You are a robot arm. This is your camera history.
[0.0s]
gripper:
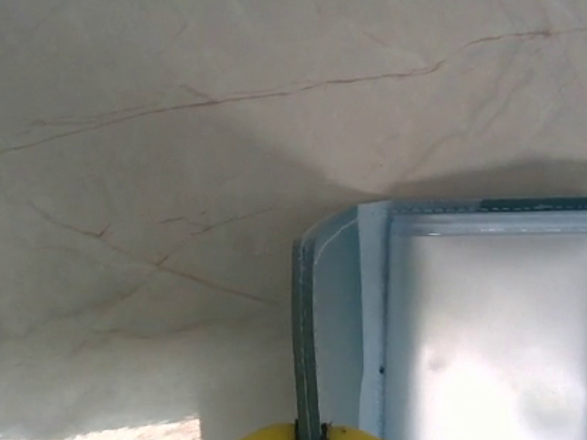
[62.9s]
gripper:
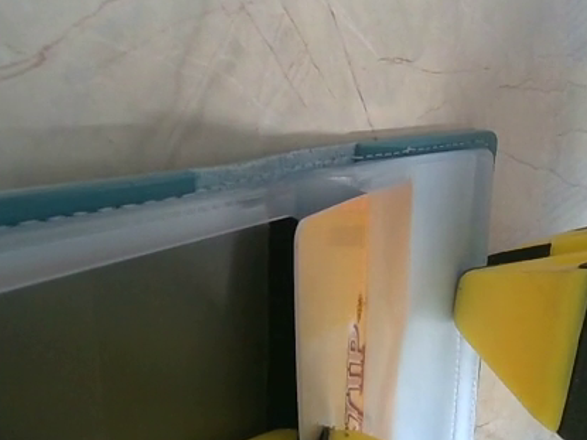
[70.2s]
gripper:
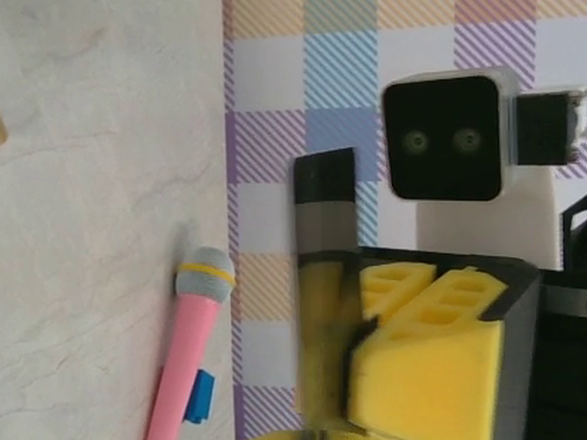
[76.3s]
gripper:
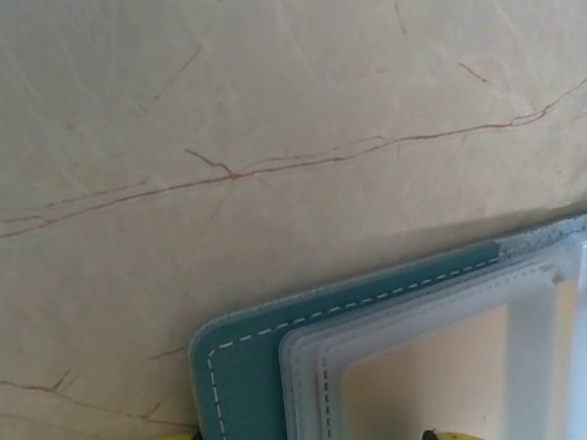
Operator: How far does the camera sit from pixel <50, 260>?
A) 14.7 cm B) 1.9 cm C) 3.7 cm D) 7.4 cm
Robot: D
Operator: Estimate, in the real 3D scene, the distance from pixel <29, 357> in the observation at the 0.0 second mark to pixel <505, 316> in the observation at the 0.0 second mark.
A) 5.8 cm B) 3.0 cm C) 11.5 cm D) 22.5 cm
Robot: C
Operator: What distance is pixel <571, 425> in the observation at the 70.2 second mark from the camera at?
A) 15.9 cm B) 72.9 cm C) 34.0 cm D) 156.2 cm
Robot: A
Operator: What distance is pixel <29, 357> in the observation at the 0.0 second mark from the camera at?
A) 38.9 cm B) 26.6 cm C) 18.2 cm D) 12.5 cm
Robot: D
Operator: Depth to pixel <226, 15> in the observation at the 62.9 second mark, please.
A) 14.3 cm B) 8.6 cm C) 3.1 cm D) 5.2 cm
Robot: B
